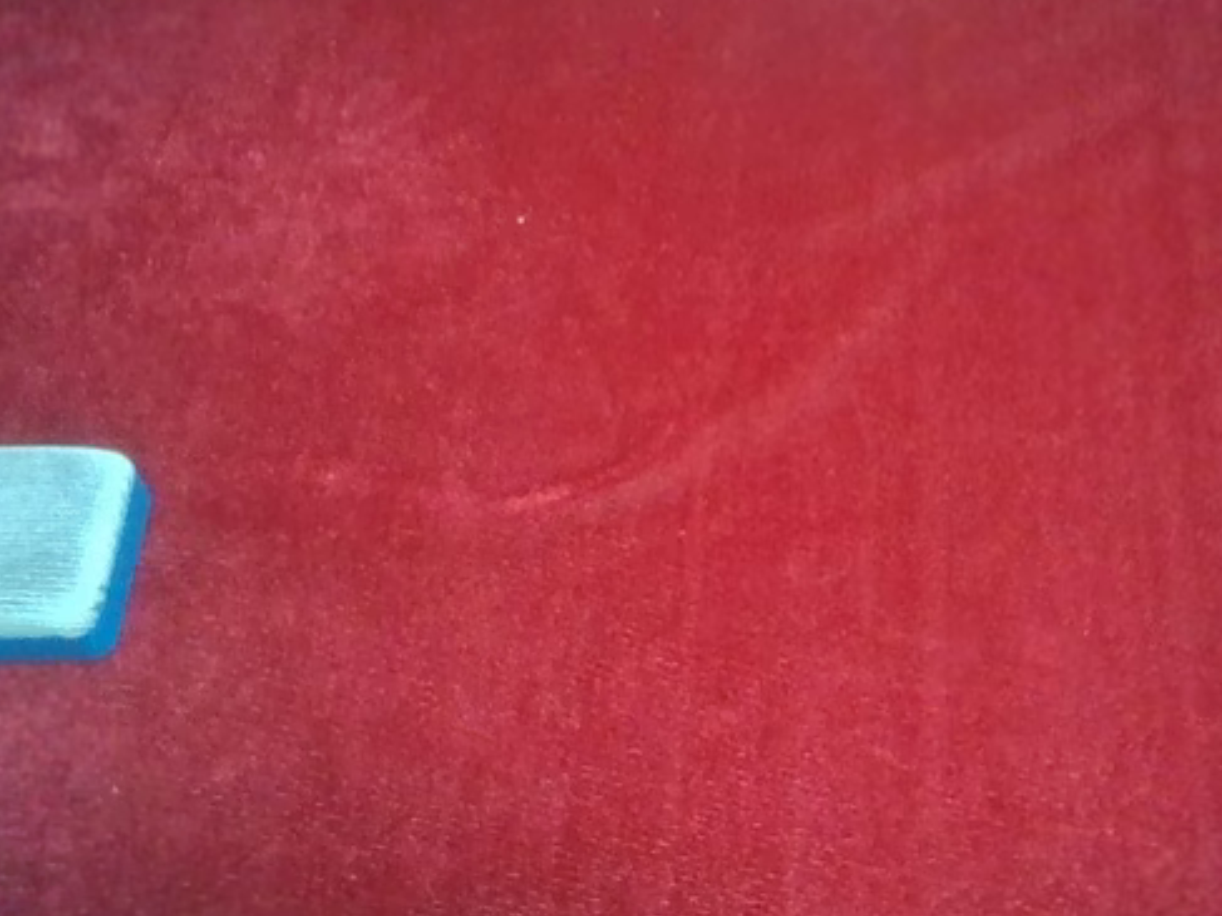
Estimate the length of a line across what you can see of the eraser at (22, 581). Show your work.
Real span ~ 5.7 cm
Edge pixels: (22, 447), (22, 661)
Span in the image = 661 - 447 = 214 px
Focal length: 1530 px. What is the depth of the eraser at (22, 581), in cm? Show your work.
Distance from the camera = focal length * real span / span in the image = 1530 * 5.7 / 214 = 40.8 cm
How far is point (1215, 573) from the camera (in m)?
0.401
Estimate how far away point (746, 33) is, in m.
0.521
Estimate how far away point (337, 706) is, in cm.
39.4
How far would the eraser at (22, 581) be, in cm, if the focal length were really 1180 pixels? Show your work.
Distance from the camera = focal length * real span / span in the image = 1180 * 5.7 / 214 = 31.4 cm
